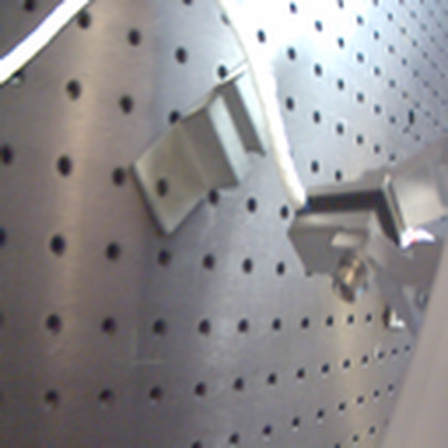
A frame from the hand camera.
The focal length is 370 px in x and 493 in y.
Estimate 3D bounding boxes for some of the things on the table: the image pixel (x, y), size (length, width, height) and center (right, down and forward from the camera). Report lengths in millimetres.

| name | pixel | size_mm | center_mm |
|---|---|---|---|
| gray metal bracket | [208, 148] | [53, 29, 28] | [-9, -23, 160] |

